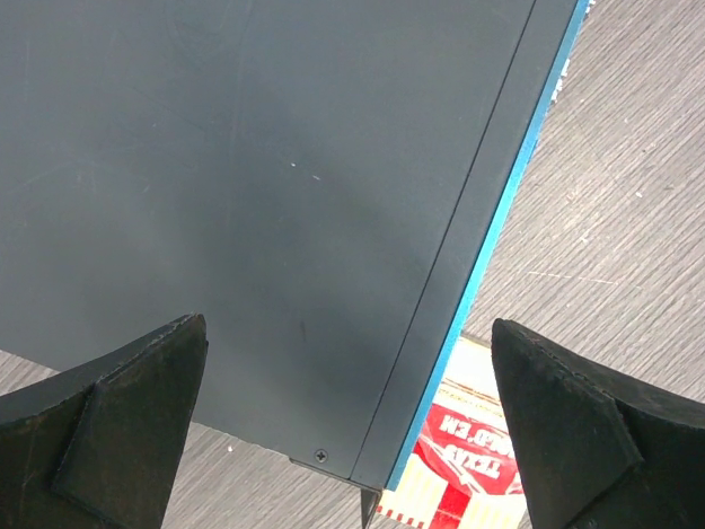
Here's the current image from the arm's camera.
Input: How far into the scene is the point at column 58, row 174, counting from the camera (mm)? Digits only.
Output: 192
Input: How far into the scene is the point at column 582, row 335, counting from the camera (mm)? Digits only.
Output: 240
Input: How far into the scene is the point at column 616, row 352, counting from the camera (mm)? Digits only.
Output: 240
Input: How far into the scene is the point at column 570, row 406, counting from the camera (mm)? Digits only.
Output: 96
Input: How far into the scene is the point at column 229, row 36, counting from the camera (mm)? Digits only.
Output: 189
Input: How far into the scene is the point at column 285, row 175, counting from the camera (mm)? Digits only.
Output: 192
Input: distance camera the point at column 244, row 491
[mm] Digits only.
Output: 243
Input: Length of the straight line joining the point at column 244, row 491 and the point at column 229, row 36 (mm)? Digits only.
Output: 210
